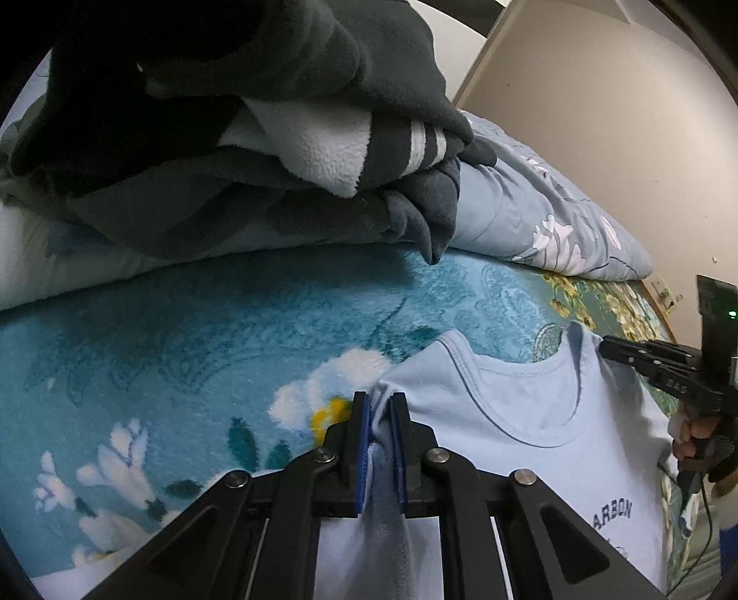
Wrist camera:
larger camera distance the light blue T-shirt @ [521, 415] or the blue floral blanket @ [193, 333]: The light blue T-shirt.
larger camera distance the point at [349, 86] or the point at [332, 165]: The point at [332, 165].
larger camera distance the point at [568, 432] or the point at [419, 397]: The point at [568, 432].
